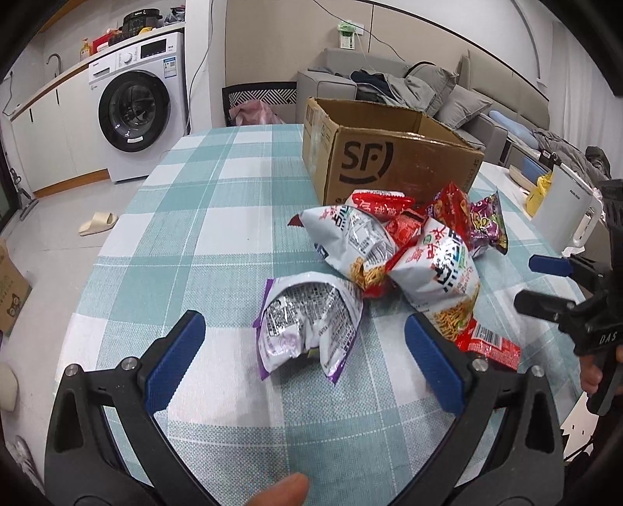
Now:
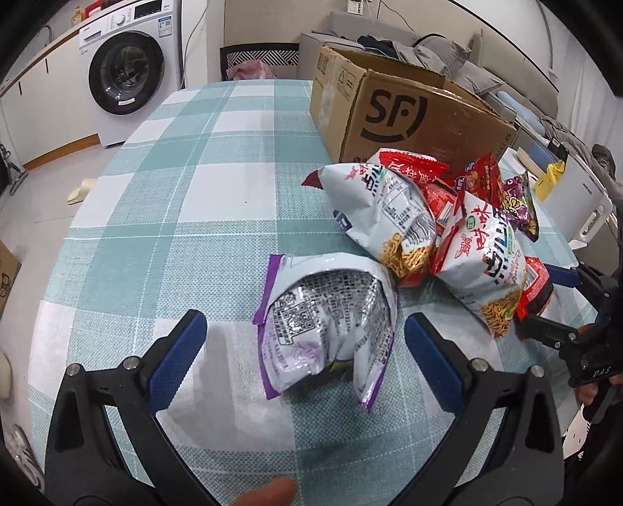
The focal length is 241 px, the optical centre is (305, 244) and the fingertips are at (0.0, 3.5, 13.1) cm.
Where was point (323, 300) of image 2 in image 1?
[300, 306]
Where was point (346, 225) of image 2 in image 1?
[324, 254]
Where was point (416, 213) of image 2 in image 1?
[375, 240]
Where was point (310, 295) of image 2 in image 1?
[291, 301]
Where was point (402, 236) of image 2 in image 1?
[363, 259]
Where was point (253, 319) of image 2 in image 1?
[253, 324]
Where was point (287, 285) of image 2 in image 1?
[275, 295]
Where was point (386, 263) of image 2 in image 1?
[353, 280]
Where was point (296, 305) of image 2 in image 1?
[281, 308]
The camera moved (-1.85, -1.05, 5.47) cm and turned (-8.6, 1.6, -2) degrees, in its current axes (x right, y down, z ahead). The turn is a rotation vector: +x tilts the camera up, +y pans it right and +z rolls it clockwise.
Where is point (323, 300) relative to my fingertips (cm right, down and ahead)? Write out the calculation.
Same point in image 1: (300, 306)
Lens distortion: small
With the camera's turn undone = (300, 306) rotated by (8.6, -1.6, 2) degrees = (292, 268)
Shift in y = 268 − 300 = -32 px
Pixels from centre = 268 − 244 = 24 px
Depth = (focal length × move down − pixels from centre × move ahead) / shift = (241 × (-1.05) − 24 × 5.47) / (-32) = (-253.05 − 131.28) / (-32) = -384.33 / (-32) = 12.0 cm
Right of the camera = (x − centre x) × depth / focal length = (323 − 305) × 12.0 / 241 = 0.9 cm
Down from the camera = (y − centre y) × depth / focal length = (300 − 244) × 12.0 / 241 = 2.8 cm
From the fingertips = (right, down, depth) − fingertips = (0.9, 2.8, 12.0) − (0.0, 3.5, 13.1) = (0.9, -0.7, -1.1) cm
Is that point where the fingertips would close? yes
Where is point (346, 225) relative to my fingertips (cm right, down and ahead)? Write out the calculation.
Same point in image 1: (324, 254)
Lens distortion: small
With the camera's turn undone = (324, 254) rotated by (8.6, -1.6, 2) degrees = (318, 218)
Shift in x = 318 − 346 = -28 px
Pixels from centre = 318 − 305 = 13 px
Depth = (focal length × move right − pixels from centre × move ahead) / shift = (241 × (-1.85) − 13 × 5.47) / (-28) = (-445.85 − 71.11) / (-28) = -516.96 / (-28) = 18.5 cm
Right of the camera = (x − centre x) × depth / focal length = (346 − 305) × 18.5 / 241 = 3.1 cm
Down from the camera = (y − centre y) × depth / focal length = (225 − 244) × 18.5 / 241 = -1.5 cm
From the fingertips = (right, down, depth) − fingertips = (3.1, -1.5, 18.5) − (0.0, 3.5, 13.1) = (3.1, -5.0, 5.4) cm
Is that point where the fingertips would close? no
